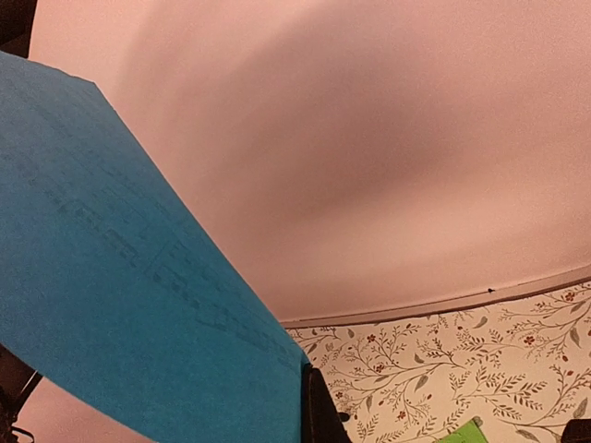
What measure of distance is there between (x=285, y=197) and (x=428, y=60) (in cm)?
29.6

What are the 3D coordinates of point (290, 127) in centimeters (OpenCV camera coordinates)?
(-0.9, -12.2, 40.5)

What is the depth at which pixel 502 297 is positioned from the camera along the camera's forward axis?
1.405ft

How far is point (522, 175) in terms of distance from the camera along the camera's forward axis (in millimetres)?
319

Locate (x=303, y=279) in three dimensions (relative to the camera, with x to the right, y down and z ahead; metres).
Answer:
(0.013, 0.122, 0.639)

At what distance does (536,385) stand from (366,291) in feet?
1.185

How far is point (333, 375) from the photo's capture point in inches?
21.90

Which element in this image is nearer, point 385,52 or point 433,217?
point 385,52

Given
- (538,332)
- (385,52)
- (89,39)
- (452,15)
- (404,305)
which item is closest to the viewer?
(452,15)

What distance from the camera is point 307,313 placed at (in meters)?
0.735

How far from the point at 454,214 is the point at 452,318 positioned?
197 millimetres

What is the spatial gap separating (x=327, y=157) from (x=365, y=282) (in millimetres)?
270

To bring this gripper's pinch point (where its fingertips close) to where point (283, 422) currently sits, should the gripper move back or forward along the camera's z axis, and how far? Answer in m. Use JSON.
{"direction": "back", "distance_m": 0.030}

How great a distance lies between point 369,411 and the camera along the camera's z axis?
0.443 meters

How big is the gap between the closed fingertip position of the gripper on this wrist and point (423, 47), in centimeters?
32.4

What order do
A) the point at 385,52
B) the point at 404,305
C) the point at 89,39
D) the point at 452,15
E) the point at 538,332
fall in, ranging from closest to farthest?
the point at 452,15
the point at 385,52
the point at 538,332
the point at 89,39
the point at 404,305

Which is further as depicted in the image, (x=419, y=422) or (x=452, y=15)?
(x=419, y=422)

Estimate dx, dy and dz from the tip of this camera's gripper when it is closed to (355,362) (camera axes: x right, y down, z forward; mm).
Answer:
(109, 218, 456)

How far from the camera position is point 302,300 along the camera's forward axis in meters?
0.704

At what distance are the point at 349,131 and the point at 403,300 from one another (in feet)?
1.169

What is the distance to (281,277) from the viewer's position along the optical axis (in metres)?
0.668

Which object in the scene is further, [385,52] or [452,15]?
[385,52]

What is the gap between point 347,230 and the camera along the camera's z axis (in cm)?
49.7

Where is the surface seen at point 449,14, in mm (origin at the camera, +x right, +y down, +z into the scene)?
(152, -205, 242)

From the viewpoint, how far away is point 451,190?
0.378 metres

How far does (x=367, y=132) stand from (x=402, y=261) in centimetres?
23.6

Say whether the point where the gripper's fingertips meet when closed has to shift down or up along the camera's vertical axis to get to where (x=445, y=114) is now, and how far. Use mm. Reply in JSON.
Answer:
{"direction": "up", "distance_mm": 172}
